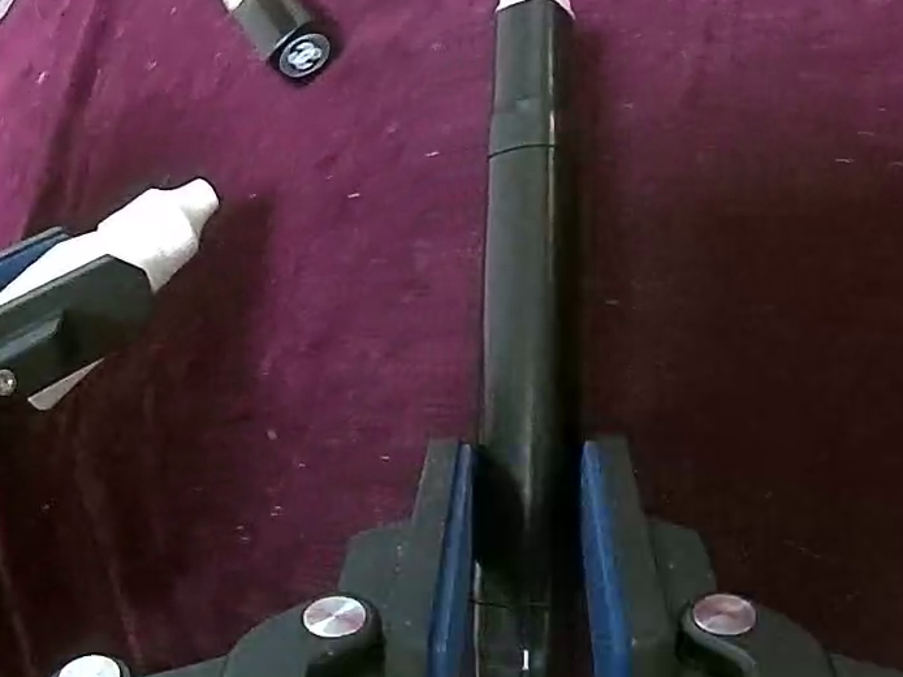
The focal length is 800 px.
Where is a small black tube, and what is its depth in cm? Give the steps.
Pixel: (525, 530)
Endpoints: (479, 400), (576, 401)
Span in the image = √((576 − 479)² + (401 − 400)²) = 97 px
Physical span ≈ 1.5 cm
Depth = focal length × physical span / span in the image = 800 × 1.5 / 97 = 12.4 cm
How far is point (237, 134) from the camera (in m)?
0.219
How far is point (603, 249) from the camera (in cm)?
16.2
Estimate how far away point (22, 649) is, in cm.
20.1
